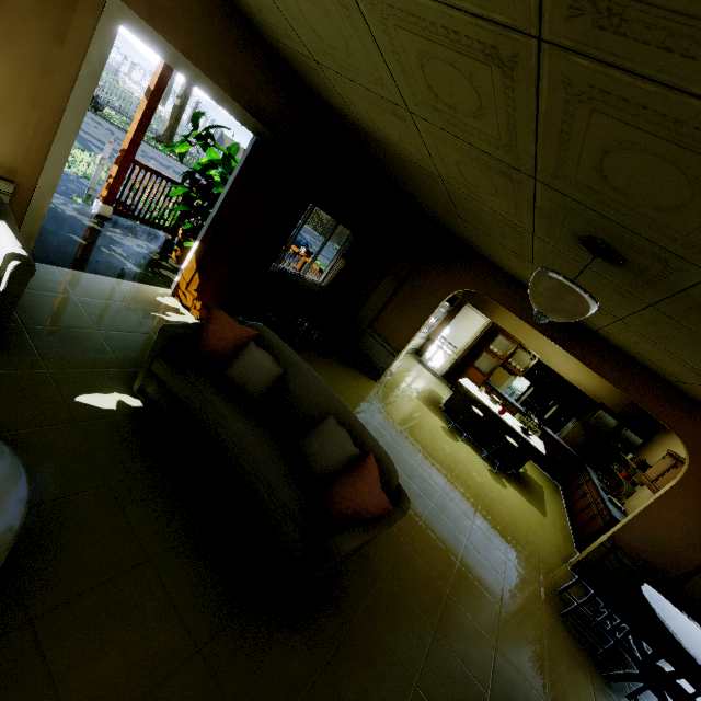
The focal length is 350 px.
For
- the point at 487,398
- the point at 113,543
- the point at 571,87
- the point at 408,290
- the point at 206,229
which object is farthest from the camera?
the point at 487,398

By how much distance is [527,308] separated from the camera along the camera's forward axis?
17.9ft

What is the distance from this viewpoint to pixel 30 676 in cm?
130

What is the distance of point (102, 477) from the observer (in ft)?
6.71

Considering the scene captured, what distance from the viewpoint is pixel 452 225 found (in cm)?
489

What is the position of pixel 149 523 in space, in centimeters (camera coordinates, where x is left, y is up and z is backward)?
(115, -98, -200)

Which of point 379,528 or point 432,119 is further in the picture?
point 432,119

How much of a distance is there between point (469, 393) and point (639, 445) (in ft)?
15.3

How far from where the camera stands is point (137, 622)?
161 centimetres

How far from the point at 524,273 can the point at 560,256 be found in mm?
1639

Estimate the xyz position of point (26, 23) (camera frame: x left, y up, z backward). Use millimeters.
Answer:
(2085, 2106, -2258)

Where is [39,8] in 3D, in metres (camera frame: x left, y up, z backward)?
(2.00, 2.20, -2.25)

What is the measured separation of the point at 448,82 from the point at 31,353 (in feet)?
10.2

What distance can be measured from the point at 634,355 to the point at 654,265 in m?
3.12

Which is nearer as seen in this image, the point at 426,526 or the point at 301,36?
the point at 301,36

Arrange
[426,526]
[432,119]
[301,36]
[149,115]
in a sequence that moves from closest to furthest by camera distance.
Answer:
[432,119], [301,36], [426,526], [149,115]

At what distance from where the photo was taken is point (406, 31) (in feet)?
5.30

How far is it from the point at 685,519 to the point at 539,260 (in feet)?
13.5

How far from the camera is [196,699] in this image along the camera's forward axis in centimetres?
152

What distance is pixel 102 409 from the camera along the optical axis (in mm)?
2418

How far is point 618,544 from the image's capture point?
16.0 ft

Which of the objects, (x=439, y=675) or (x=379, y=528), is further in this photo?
(x=439, y=675)

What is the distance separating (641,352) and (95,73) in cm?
585
